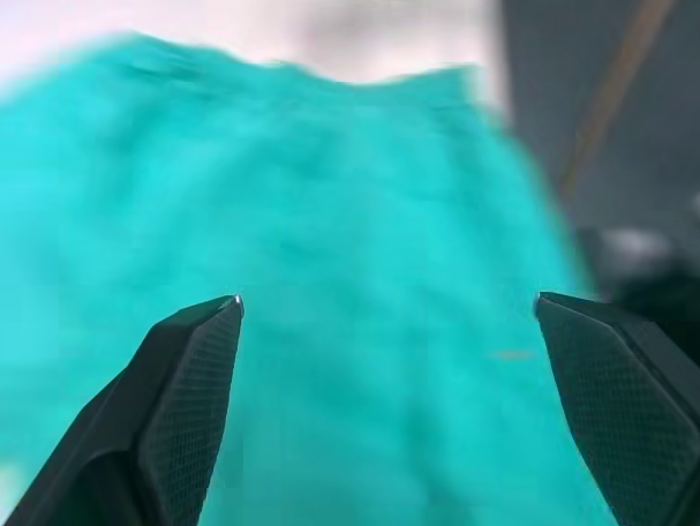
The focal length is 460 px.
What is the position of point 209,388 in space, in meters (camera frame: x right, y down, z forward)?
(-0.025, 0.022, 0.080)

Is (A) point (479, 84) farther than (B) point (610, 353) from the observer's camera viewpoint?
Yes

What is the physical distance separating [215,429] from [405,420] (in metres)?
0.11

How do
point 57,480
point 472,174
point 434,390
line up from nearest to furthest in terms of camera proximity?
point 57,480 < point 434,390 < point 472,174

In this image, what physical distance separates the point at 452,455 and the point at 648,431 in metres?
0.11

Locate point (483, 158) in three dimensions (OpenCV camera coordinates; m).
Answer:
(0.077, -0.060, 0.262)

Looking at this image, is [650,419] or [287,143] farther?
[287,143]

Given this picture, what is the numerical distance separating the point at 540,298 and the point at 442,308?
0.11m

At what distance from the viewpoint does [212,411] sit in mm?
82

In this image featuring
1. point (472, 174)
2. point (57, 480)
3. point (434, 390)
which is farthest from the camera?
point (472, 174)

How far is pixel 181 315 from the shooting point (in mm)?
85

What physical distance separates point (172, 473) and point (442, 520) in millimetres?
120

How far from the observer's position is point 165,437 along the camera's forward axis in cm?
6.3

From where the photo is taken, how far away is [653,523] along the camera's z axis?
65mm

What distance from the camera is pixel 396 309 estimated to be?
0.21 metres

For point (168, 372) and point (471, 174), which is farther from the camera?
point (471, 174)

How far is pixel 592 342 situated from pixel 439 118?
0.765 feet

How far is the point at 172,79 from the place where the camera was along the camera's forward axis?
0.980 ft

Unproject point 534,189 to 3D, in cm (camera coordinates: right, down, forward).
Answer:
(10.1, -4.0, 24.7)

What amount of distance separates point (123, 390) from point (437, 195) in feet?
0.70

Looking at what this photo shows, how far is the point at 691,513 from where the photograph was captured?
60 mm

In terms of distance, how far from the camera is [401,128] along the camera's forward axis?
0.28 meters

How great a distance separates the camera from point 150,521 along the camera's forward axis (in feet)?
0.20
